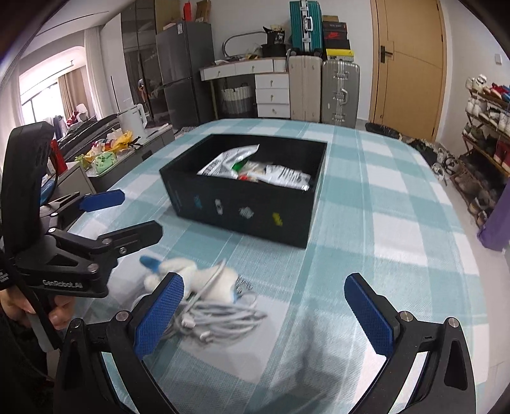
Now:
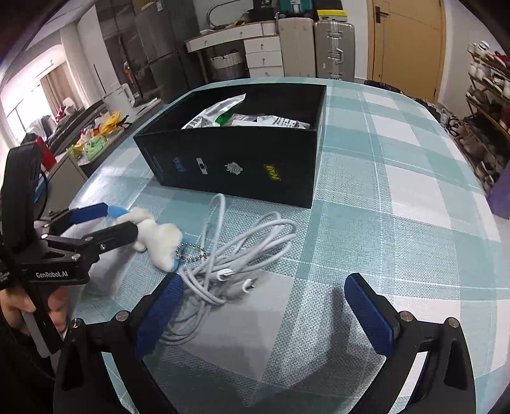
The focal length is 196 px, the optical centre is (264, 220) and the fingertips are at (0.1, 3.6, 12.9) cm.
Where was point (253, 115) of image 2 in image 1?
[263, 163]
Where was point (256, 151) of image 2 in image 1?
[267, 202]
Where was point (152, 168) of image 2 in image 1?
[172, 200]
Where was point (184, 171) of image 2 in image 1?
[202, 208]
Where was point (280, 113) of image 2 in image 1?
[286, 164]
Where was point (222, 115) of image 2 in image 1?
[238, 163]
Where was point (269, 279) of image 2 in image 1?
[268, 304]
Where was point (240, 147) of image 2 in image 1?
[254, 197]
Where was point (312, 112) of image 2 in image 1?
[314, 170]
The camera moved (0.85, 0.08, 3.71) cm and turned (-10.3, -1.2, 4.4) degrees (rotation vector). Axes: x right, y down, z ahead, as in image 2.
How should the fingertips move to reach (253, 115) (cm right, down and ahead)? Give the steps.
Match in image 1: (263, 163)
Lens distortion: too large to triangulate
Estimated depth: about 22.2 cm
Right of the camera: about -1.4 cm
Down from the camera: about -13.3 cm
Offset = (right, down, depth) - fingertips = (-1.4, -13.3, 22.2) - (0.1, 3.6, 12.9) = (-1.5, -16.9, 9.3) cm
Is that point where the fingertips would close? no
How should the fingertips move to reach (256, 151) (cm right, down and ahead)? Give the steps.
Match in image 1: (267, 202)
Lens distortion: too large to triangulate
Estimated depth: about 13.3 cm
Right of the camera: about -0.6 cm
Down from the camera: about -4.9 cm
Offset = (right, down, depth) - fingertips = (-0.6, -4.9, 13.3) - (0.1, 3.6, 12.9) = (-0.7, -8.5, 0.4) cm
Is that point where the fingertips would close? no
